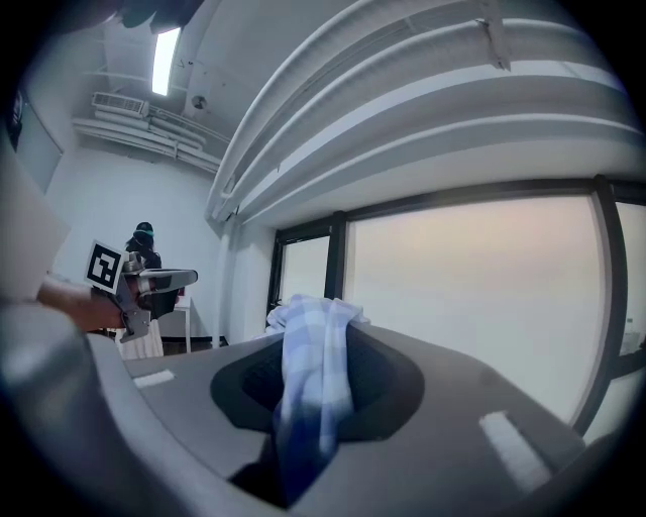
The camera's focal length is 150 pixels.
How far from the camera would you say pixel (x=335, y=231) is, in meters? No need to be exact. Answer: about 1.08 meters
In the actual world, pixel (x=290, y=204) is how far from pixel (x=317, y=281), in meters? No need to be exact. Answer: about 0.64 meters
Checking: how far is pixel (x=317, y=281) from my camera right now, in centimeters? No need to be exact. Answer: about 124 centimeters
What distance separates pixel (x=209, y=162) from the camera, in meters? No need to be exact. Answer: about 1.62 meters
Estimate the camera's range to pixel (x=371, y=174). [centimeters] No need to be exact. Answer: about 63 centimeters
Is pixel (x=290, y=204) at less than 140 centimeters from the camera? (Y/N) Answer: Y
